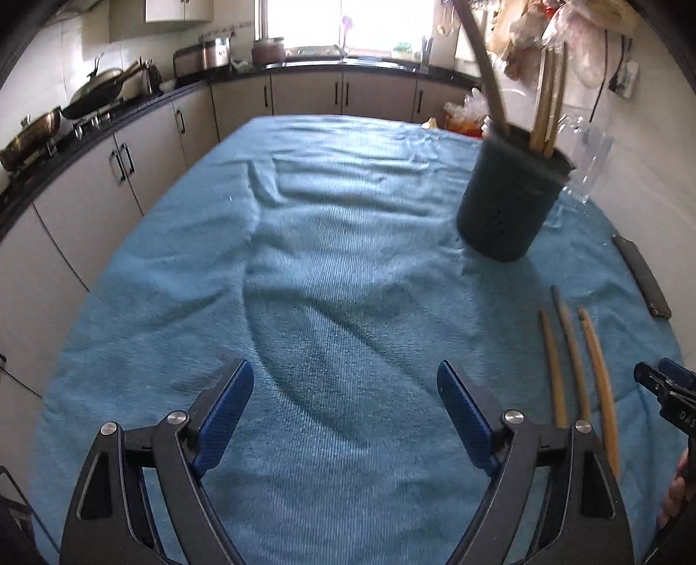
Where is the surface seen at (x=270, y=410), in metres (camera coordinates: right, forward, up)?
(-0.037, 0.118, -0.060)

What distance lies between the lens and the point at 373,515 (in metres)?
0.088

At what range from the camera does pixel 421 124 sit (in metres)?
1.169

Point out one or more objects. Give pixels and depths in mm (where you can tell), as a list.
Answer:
- grey handle (483, 65)
- blue towel (331, 270): 179 mm
- dark round utensil holder (511, 196): 156 mm

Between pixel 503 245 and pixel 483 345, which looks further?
pixel 503 245

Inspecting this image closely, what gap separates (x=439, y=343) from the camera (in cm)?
14.8

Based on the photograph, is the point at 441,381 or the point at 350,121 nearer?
the point at 441,381

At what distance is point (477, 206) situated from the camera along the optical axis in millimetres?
185

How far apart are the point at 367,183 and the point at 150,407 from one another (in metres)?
0.265

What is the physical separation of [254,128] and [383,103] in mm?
1042

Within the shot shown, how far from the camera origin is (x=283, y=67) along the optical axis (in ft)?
3.157

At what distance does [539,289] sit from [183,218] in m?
0.321

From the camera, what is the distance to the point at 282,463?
0.334 ft

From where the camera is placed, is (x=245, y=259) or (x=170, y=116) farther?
(x=170, y=116)

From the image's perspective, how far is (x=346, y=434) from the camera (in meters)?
0.114

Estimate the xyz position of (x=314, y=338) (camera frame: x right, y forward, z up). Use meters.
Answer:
(-0.017, 0.146, -0.027)

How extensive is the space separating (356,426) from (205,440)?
7.4 centimetres

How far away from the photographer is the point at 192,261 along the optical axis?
17.7 cm
